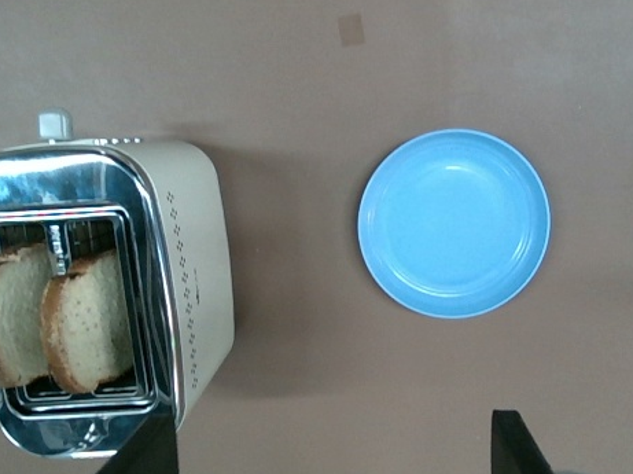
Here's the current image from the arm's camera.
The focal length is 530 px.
**to bring the toaster to the blue plate seen at (453,219), closer to camera or farther from camera?**
farther

**As pictured, is the blue plate seen at (453,219) to the right or the left of the gripper fingers?**
right

**If you had to move the toast slice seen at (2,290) by hand to line it up with the gripper, which sideways direction in the image would you move it?**
right

**Based on this camera view, which vertical direction (down or up) increases the gripper's clearance from the toaster?**
down

**Which side of the image would the toaster move toward on its way to the blue plate seen at (453,219), the left or the right?**
right

